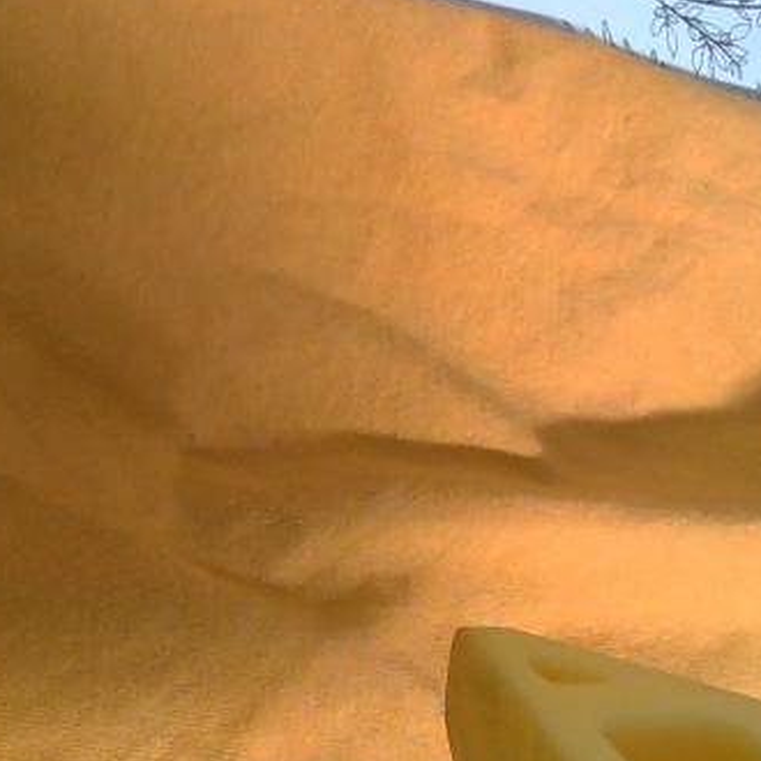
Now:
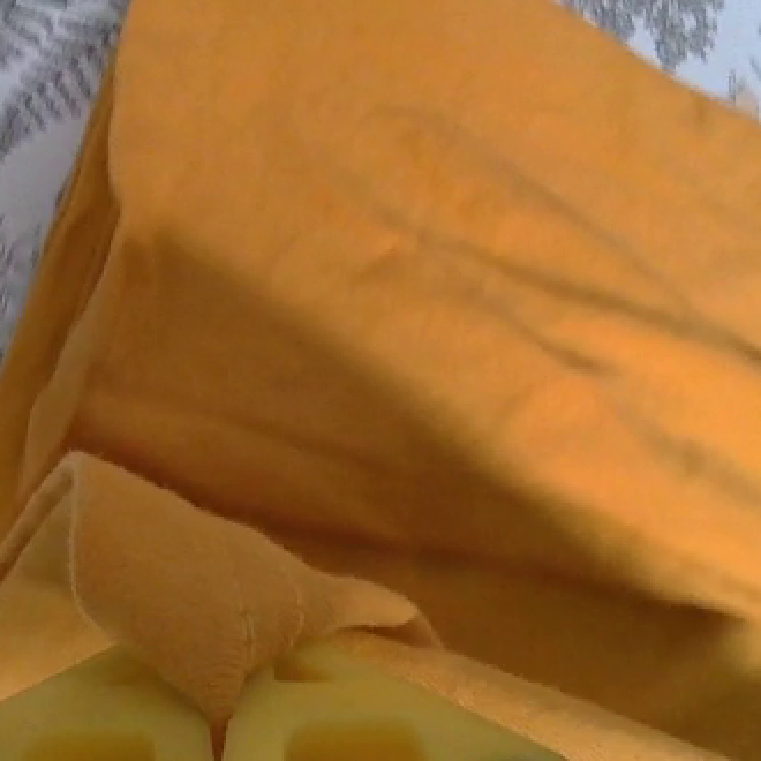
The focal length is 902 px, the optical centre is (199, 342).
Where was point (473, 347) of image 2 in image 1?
[273, 418]
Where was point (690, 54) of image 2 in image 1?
out of view
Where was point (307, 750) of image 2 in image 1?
on the gripper
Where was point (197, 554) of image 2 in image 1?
moved
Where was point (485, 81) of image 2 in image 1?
out of view
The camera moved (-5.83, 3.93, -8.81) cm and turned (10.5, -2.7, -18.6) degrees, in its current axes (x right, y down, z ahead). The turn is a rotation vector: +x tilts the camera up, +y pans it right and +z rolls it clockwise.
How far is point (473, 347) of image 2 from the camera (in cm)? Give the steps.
Same point in image 1: (273, 418)
Lens distortion: small
Without the rotation = (273, 418) rotated by (-10.5, 2.7, 18.6) degrees = (262, 615)
Shift in y = 615 - 347 = 268 px
Pixels from centre = 615 - 342 = 273 px
Depth = (focal length * move down - pixels from centre * move ahead) / shift = (902 * 3.93 - 273 * (-8.81)) / 268 = (3544.86 - (-2405.13)) / 268 = 5949.99 / 268 = 22.2 cm
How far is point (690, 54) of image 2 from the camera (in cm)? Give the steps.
Same point in image 1: out of view, so can't triangulate
Depth: about 27.0 cm
